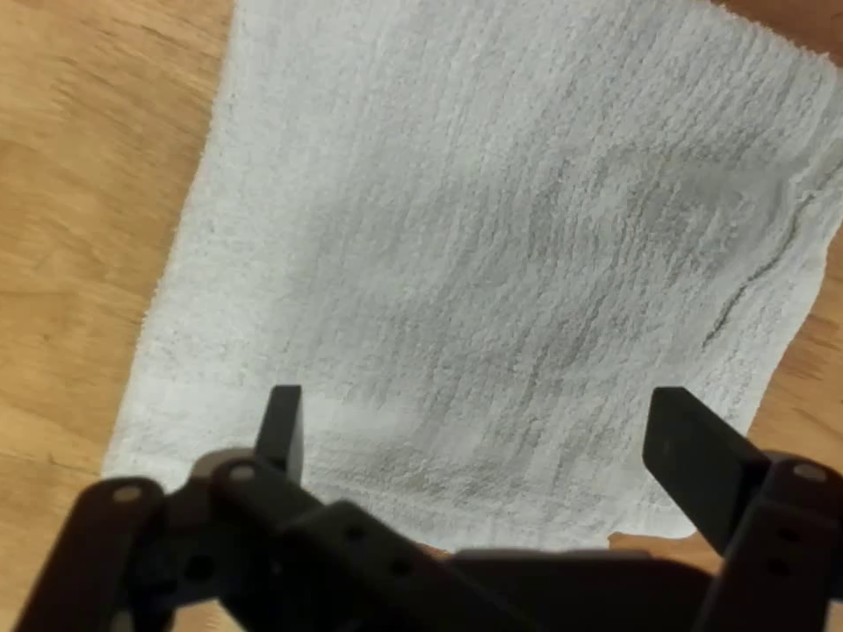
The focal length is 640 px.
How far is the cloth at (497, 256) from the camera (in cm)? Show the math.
Actual size ≈ 22.7 cm
Endpoints: (191, 191), (801, 322)
Apparent size = √((801 - 191)² + (322 - 191)²) = 624 px
Distance from the camera = focal length · actual size / apparent size = 640 · 22.7 / 624 = 23.3 cm
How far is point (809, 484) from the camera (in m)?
0.111
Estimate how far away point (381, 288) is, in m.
0.228
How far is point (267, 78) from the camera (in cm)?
19.9
